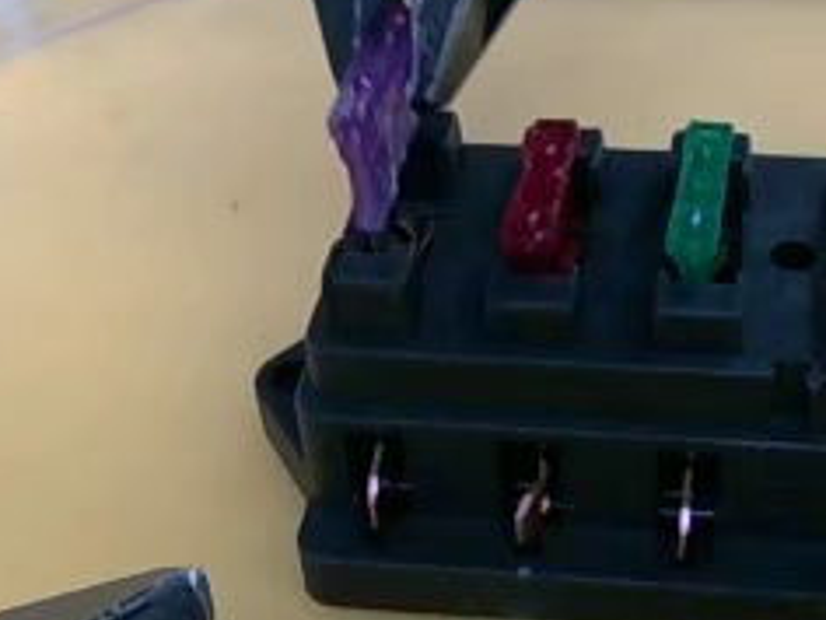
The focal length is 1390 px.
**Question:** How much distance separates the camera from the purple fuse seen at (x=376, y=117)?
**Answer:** From the lens, the purple fuse seen at (x=376, y=117) is about 12.9 cm away.

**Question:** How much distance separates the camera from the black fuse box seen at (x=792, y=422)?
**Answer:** From the lens, the black fuse box seen at (x=792, y=422) is about 13.0 cm away.

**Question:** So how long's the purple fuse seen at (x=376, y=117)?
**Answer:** The estimated length of the purple fuse seen at (x=376, y=117) is 1.9 cm.

